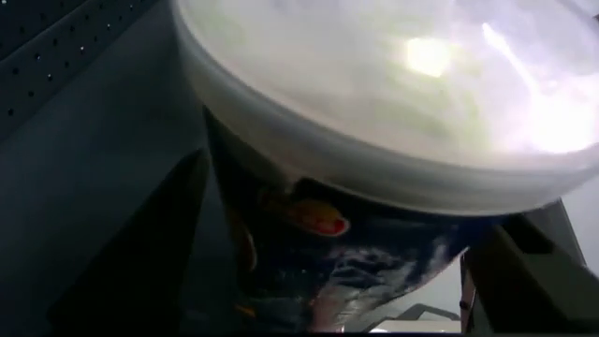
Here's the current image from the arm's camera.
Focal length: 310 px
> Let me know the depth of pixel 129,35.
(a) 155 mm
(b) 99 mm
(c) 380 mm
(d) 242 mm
(c)
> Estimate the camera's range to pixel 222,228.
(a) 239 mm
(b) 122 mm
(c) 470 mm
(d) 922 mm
(a)
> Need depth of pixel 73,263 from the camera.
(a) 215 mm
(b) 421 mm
(a)
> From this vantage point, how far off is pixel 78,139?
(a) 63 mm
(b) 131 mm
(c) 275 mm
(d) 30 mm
(c)
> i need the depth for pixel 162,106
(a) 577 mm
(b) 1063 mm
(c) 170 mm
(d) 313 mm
(d)
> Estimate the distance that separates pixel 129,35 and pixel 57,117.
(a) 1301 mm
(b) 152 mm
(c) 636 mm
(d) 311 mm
(b)
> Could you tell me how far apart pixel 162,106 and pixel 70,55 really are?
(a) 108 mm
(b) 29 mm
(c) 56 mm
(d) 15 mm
(a)
